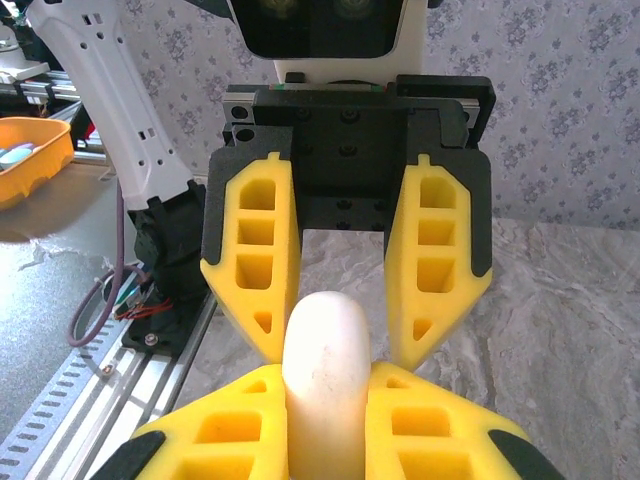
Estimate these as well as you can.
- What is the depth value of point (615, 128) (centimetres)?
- Around 62.5 cm.
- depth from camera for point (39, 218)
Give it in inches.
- Around 24.5 in.
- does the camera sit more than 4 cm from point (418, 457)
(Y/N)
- Y.
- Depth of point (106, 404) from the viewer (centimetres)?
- Around 38.4 cm.
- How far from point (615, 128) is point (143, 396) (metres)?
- Around 0.775 m.
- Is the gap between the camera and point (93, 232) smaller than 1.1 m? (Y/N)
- Y.
